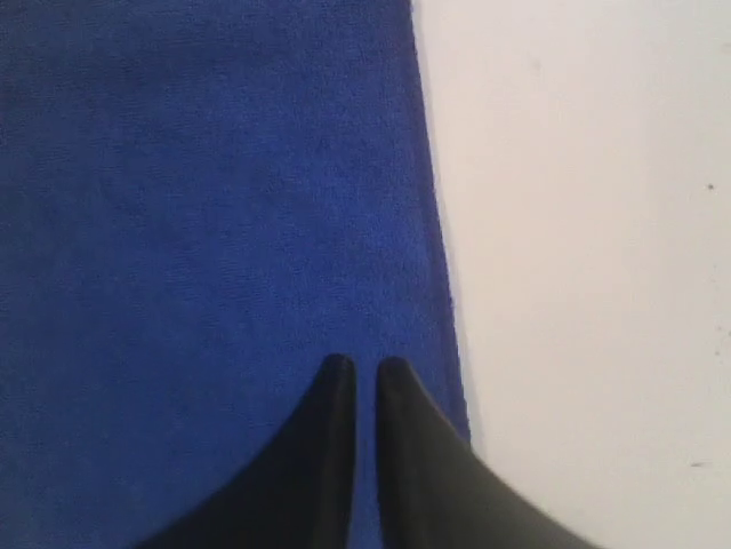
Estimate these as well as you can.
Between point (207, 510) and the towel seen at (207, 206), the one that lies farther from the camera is the towel seen at (207, 206).
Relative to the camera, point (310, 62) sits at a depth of 7.2 inches.
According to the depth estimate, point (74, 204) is 7.4 inches from the camera.
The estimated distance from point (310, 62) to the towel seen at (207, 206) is 2.3 inches.
